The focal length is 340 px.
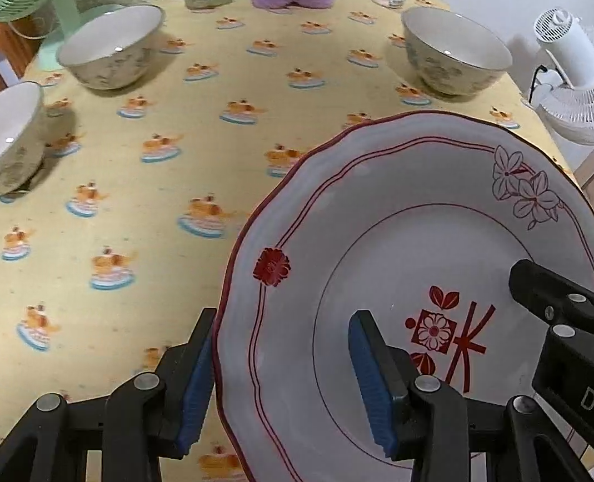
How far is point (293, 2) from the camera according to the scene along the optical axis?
0.415m

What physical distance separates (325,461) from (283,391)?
30mm

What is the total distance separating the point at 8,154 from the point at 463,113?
16.86 inches

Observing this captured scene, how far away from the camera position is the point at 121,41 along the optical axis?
308 mm

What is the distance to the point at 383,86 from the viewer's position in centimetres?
32.5

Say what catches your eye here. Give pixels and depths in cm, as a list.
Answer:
- yellow tablecloth (148, 241): 23.7 cm

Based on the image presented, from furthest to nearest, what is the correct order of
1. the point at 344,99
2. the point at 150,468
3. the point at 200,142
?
the point at 344,99, the point at 200,142, the point at 150,468

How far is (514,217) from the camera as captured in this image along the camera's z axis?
4.99 inches

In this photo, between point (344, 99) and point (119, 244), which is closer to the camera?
point (119, 244)

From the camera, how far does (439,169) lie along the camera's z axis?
4.84 inches

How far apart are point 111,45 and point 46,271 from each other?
267mm

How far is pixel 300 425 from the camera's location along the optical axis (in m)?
0.102

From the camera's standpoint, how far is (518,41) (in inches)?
22.11

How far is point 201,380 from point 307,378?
0.041m

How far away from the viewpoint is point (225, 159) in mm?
273

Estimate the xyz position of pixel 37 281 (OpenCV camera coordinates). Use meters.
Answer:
(-0.209, 0.035, 0.216)

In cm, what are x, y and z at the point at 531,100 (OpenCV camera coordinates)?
(47.8, -27.7, 52.7)

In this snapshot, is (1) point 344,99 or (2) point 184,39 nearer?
(1) point 344,99
